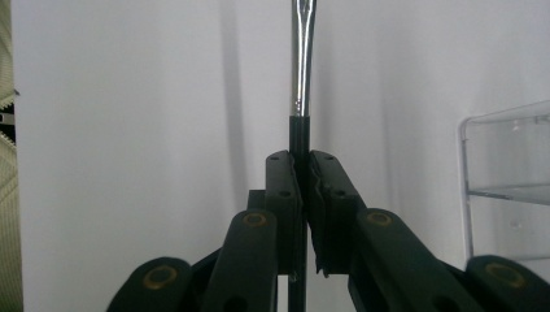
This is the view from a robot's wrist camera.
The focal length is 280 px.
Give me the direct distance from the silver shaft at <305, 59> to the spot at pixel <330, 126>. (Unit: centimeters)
Approx. 8.0 centimeters

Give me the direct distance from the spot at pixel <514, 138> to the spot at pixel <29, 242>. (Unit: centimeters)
Approx. 28.2 centimeters

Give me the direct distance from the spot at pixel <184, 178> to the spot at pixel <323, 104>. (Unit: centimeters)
Approx. 8.9 centimeters

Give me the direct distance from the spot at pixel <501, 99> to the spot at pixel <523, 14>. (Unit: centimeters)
Approx. 5.3 centimeters

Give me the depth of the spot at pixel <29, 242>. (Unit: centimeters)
Approx. 15.2 centimeters

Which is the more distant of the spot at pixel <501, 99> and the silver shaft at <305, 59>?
The spot at pixel <501, 99>

